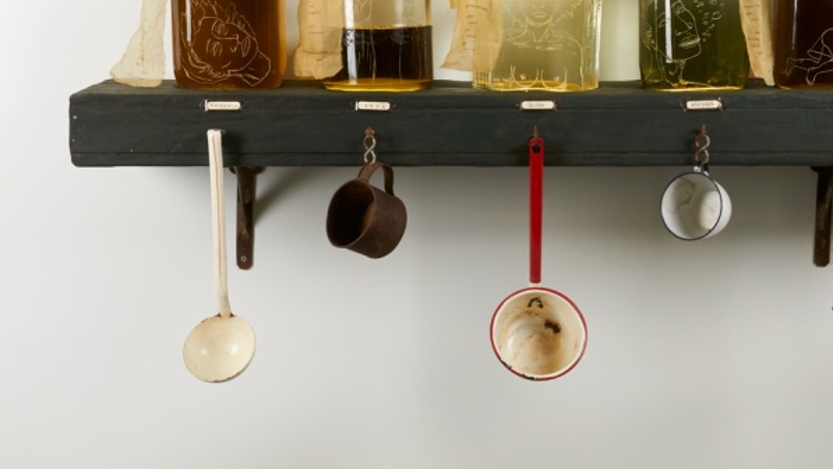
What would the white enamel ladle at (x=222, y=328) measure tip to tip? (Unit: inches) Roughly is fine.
14 in
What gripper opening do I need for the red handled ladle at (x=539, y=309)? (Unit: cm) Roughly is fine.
11 cm
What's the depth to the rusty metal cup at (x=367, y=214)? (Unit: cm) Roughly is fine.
213 cm
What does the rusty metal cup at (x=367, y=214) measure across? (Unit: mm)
103 mm
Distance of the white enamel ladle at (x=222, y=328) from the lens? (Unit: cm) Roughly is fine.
219 cm
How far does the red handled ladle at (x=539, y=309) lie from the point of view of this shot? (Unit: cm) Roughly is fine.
219 cm
